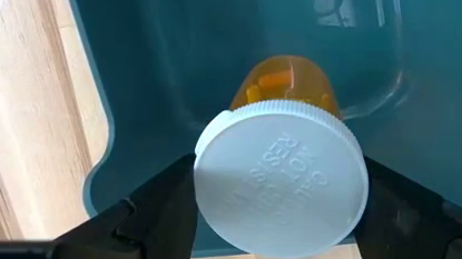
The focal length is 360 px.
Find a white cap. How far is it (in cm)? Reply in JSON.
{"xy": [281, 179], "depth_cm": 8.8}
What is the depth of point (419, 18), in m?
0.159
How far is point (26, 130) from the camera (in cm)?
20.5
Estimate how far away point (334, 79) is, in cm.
17.1
